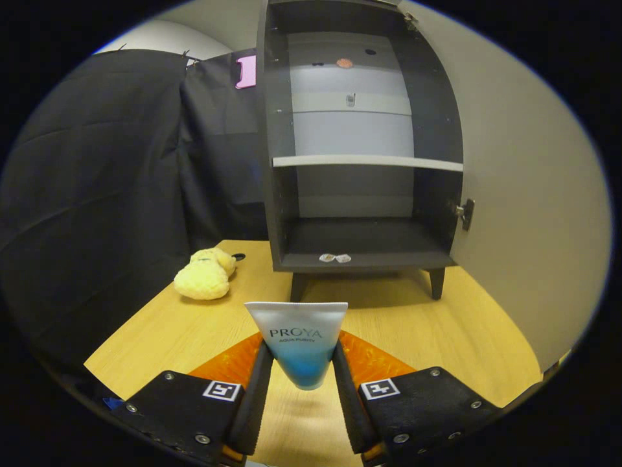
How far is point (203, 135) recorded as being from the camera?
756 mm

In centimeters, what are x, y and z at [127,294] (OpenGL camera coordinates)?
(-75.3, -27.6, -59.0)

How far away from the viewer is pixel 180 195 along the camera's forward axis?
81.3 centimetres

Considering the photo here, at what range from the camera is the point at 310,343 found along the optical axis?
10.5 centimetres

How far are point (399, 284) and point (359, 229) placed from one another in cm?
18.3

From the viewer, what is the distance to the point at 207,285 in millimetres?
402

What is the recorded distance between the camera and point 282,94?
0.361 meters

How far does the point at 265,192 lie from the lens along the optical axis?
319 mm

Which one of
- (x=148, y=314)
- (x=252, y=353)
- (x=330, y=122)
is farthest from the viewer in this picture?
(x=330, y=122)

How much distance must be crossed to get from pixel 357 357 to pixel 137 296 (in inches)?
37.51

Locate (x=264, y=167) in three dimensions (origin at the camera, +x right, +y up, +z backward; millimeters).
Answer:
(-69, 114, -298)

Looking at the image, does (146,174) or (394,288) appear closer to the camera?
(394,288)

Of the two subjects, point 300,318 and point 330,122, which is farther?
point 330,122

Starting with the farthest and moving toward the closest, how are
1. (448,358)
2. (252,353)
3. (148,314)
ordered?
(148,314)
(448,358)
(252,353)

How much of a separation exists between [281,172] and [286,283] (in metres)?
0.294

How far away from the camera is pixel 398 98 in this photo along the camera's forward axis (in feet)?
1.492

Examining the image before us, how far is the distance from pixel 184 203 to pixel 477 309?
1.120 meters

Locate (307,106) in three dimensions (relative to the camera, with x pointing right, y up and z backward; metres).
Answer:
(-0.007, 0.406, -0.489)

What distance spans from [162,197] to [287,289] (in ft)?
2.345

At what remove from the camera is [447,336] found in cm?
28.7

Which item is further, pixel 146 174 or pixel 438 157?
pixel 146 174

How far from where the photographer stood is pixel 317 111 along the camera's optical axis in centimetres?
49.4

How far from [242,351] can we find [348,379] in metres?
0.065
